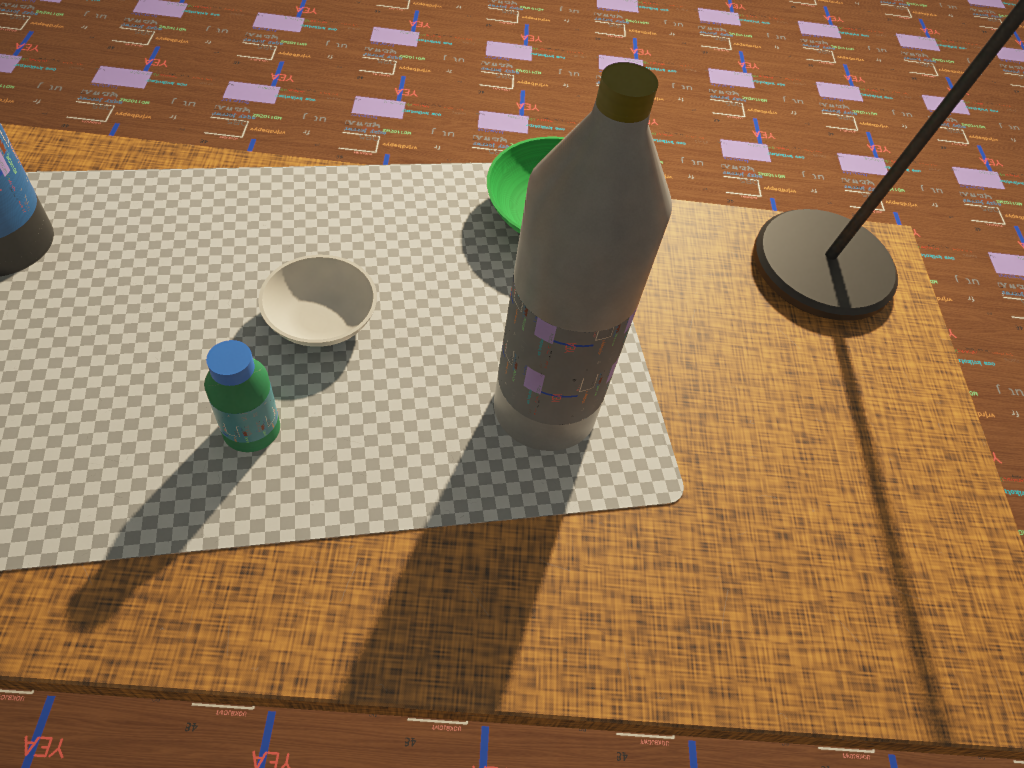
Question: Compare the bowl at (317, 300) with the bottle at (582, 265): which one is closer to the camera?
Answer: The bottle.

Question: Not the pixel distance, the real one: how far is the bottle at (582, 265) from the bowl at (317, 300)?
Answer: Around 31.7 cm.

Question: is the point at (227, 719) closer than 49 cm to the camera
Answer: No.

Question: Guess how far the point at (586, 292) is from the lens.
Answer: Around 47.8 cm.

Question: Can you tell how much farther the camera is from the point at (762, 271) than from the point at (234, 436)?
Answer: Around 18.0 cm.

